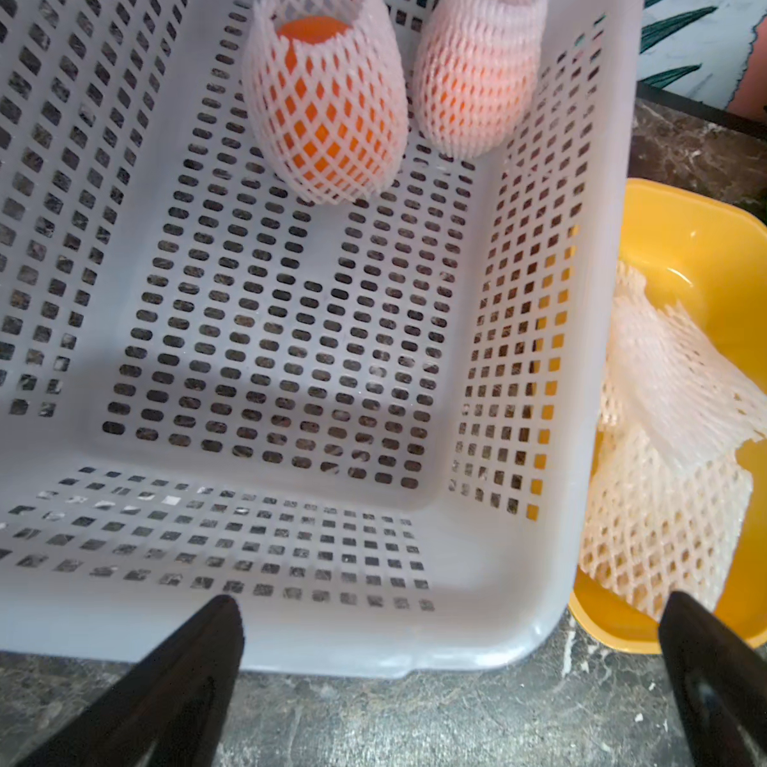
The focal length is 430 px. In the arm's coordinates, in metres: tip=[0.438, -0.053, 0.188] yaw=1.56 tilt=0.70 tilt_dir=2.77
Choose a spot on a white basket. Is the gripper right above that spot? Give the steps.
White basket: pixel (43, 618)
Going straight down, the gripper lands at: (374, 524)
Gap right in the image ≈ -0.107 m
Gap up in the image ≈ -0.012 m
Image right, in the arm's axes = (cos(yaw), sin(yaw)) = (cos(1.56), sin(1.56)) = (0.011, 1.000)
Image up, in the arm's axes = (-sin(yaw), cos(yaw)) = (-1.000, 0.011)
Move = gap right × image right + gap up × image up = -0.107 × (0.011, 1.000) + (-0.012) × (-1.000, 0.011) = (0.011, -0.107) m
Goal = tip + move = (0.438, -0.053) + (0.011, -0.107) = (0.449, -0.160) m
Distance to move = √(0.011² + (-0.107)²) = 0.108 m
Lined up (within 0.02 m)? 0.108 ≥ 0.02, so no
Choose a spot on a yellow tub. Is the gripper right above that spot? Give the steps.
Yellow tub: pixel (707, 246)
Going straight down, the gripper lands at: (374, 524)
Gap right in the image ≈ 0.223 m
Gap up in the image ≈ 0.163 m
Image right, in the arm's axes = (cos(yaw), sin(yaw)) = (cos(1.56), sin(1.56)) = (0.011, 1.000)
Image up, in the arm's axes = (-sin(yaw), cos(yaw)) = (-1.000, 0.011)
Move = gap right × image right + gap up × image up = 0.223 × (0.011, 1.000) + 0.163 × (-1.000, 0.011) = (-0.161, 0.225) m
Goal = tip + move = (0.438, -0.053) + (-0.161, 0.225) = (0.277, 0.172) m
Distance to move = √((-0.161)² + 0.225²) = 0.277 m
Lined up (within 0.02 m)? 0.277 ≥ 0.02, so no
